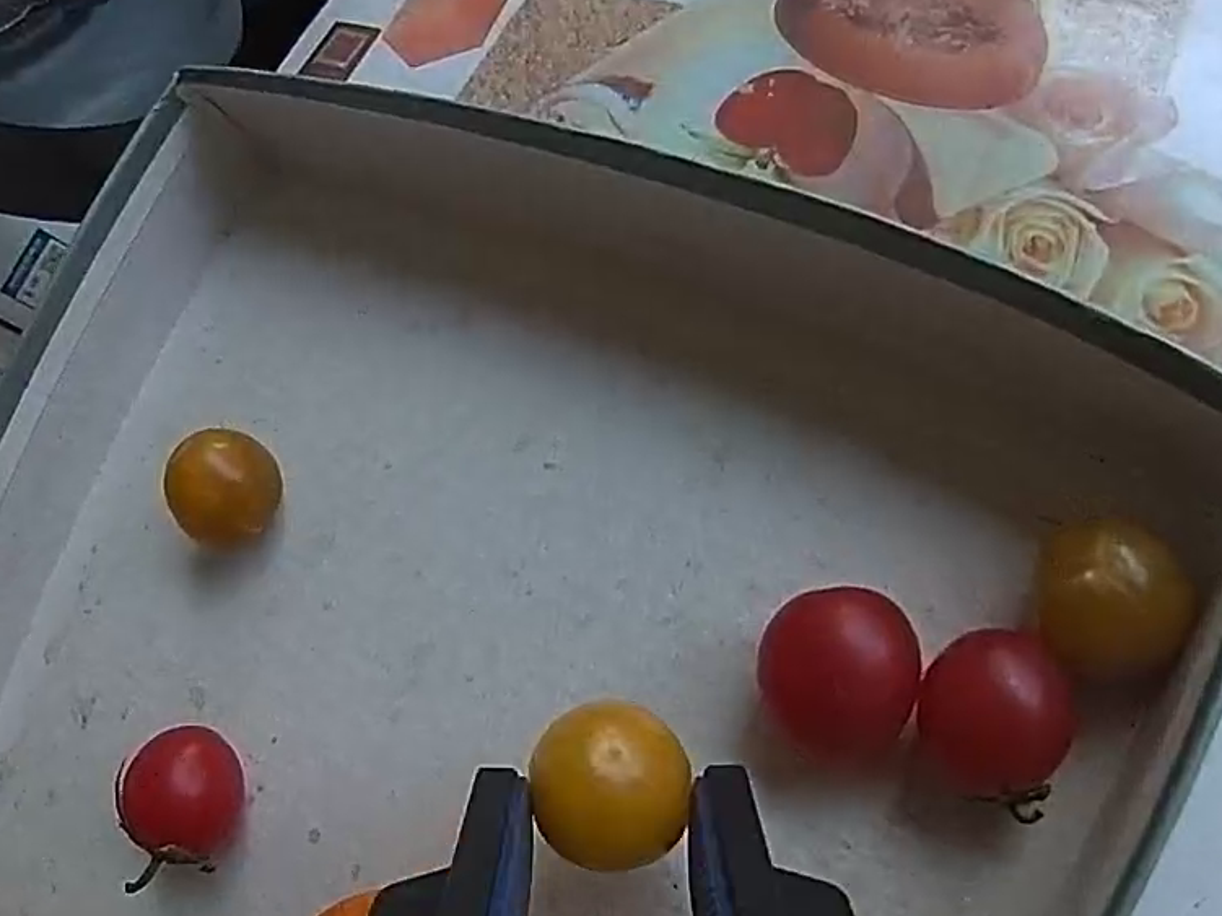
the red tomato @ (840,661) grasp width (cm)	2.2
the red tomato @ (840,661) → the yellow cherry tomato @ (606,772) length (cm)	3.3
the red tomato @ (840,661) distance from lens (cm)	12.4
